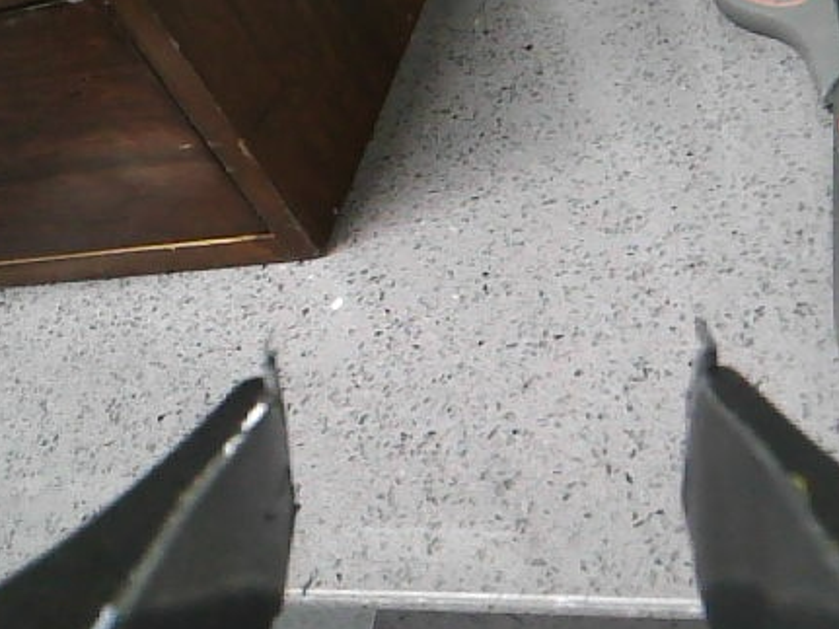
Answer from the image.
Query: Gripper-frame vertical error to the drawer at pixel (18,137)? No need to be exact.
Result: In the tool frame, the vertical correction needed to align with the drawer at pixel (18,137) is 1 inch down.
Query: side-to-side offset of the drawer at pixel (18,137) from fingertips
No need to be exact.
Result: Best guess: 6 inches left.
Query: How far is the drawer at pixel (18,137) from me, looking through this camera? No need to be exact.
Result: The drawer at pixel (18,137) sits about 12 inches away.
